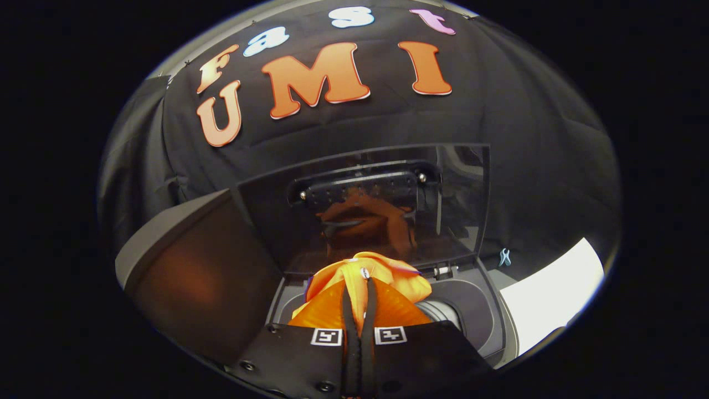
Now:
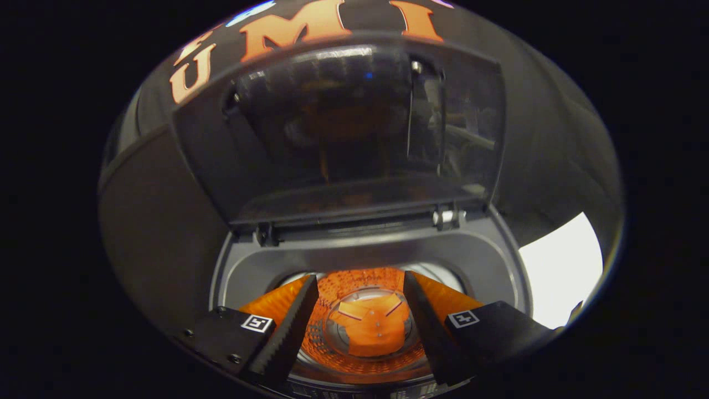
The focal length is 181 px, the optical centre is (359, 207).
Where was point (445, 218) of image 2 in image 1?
[442, 271]
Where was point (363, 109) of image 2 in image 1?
[385, 207]
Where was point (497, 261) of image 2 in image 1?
[482, 300]
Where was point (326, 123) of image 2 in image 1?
[362, 215]
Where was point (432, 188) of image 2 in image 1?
[432, 252]
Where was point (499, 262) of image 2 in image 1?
[483, 301]
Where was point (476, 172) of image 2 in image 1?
[464, 238]
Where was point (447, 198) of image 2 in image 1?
[444, 259]
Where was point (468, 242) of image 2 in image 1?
[460, 286]
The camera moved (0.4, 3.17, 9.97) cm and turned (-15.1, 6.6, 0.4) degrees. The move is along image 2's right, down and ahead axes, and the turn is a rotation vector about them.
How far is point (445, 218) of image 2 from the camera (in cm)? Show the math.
In image 1: (442, 271)
Lens distortion: too large to triangulate
Depth by eye ≈ 19.3 cm
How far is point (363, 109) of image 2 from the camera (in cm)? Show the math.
In image 1: (385, 207)
Lens distortion: too large to triangulate
Depth by eye ≈ 13.2 cm
